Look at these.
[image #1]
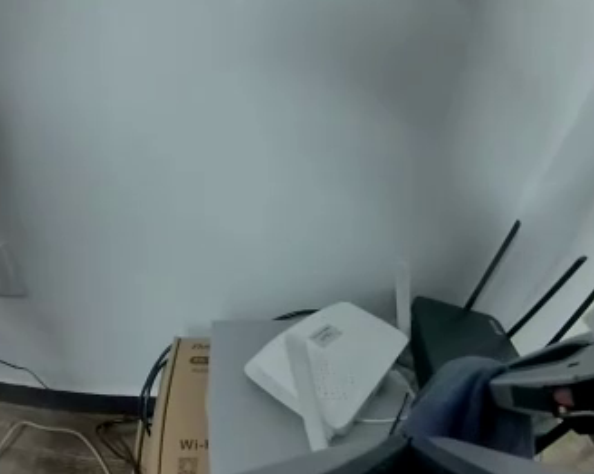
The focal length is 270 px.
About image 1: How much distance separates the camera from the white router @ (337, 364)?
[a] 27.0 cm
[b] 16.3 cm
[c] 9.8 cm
a
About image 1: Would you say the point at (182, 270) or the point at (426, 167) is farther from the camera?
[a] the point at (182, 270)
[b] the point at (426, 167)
a
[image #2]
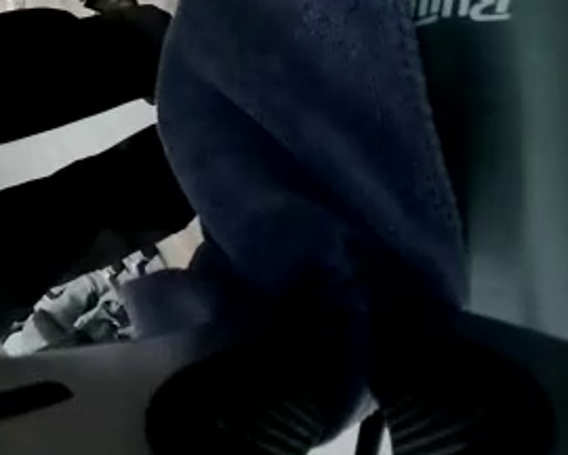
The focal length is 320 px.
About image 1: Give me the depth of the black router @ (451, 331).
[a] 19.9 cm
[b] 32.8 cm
b
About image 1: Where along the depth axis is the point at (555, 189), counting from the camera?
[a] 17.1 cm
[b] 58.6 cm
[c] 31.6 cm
c
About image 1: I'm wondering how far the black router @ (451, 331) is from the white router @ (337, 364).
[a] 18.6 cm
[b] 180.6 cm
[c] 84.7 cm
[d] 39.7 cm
a
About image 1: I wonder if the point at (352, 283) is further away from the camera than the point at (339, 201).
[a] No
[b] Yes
b
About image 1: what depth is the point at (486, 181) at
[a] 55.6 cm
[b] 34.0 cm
b
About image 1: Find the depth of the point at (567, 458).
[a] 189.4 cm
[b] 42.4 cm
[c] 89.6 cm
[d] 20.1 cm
b
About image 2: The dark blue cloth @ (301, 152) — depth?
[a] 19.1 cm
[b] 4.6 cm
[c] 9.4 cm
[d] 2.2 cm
c
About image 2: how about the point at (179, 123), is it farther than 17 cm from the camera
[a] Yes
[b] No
b
